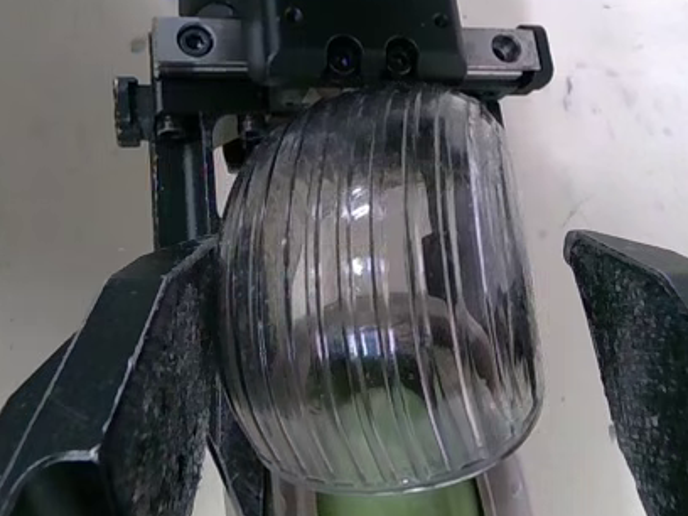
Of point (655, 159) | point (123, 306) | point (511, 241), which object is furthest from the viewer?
point (655, 159)

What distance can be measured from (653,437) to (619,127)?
0.568 feet

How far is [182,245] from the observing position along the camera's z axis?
9.8 cm

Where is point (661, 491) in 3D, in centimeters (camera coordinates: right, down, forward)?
(3.7, 2.7, 7.8)

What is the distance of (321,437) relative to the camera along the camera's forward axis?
91mm

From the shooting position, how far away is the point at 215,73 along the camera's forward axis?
0.107 meters

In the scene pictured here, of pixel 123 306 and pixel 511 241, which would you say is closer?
pixel 123 306

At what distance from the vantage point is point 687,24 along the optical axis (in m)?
0.245

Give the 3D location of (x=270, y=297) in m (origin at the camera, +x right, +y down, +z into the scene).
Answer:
(-0.010, 0.005, 0.090)

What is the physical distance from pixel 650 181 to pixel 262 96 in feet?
0.544

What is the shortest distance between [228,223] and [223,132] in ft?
0.080

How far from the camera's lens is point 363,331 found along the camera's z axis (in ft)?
0.284

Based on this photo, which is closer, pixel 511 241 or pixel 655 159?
pixel 511 241

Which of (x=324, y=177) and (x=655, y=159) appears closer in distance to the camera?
(x=324, y=177)

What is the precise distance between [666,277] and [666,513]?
0.027m

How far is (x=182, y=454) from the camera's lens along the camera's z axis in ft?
0.262

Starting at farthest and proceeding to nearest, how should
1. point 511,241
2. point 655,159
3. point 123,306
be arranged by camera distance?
1. point 655,159
2. point 511,241
3. point 123,306

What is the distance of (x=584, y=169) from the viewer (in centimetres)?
22.0

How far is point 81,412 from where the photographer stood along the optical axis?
0.062m

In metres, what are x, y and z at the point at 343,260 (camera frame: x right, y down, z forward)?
(0.000, 0.000, 0.088)

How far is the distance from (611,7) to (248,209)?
0.650 ft

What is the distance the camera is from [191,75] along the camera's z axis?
106 millimetres

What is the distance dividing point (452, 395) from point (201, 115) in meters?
0.062
